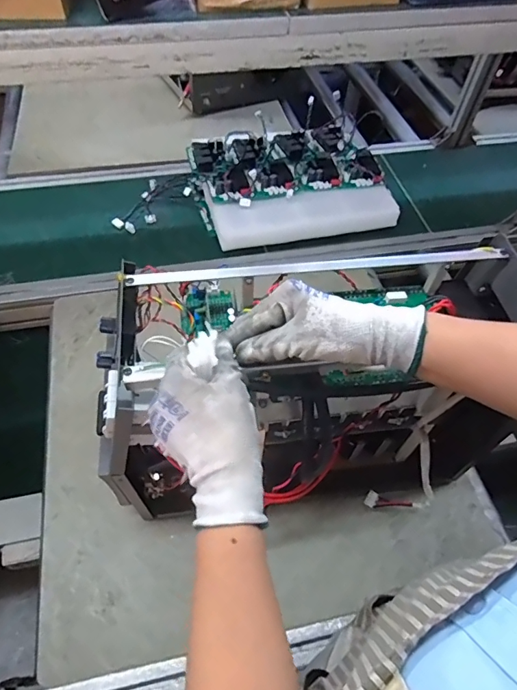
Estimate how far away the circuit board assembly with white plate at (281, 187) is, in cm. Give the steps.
Opposite edges: (197, 201), (383, 173)
Real size ≈ 39.4 cm
Apparent size = √((383 - 197)² + (201 - 173)²) = 188 px
Focal length ≈ 440 px
Depth = focal length × real size / apparent size = 440 × 39.4 / 188 = 92.2 cm
